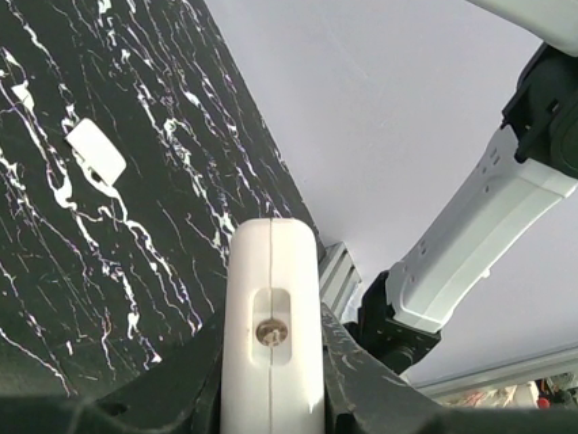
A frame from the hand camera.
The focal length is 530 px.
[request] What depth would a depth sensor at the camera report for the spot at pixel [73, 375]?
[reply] ~0.315 m
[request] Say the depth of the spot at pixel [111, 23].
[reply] ~0.512 m
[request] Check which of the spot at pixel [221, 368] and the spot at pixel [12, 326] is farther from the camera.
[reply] the spot at pixel [12, 326]
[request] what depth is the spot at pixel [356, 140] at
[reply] ~0.817 m
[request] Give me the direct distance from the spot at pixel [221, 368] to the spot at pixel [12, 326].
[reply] ~0.250 m
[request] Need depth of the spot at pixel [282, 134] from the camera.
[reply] ~0.813 m
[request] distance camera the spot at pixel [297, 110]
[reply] ~0.826 m
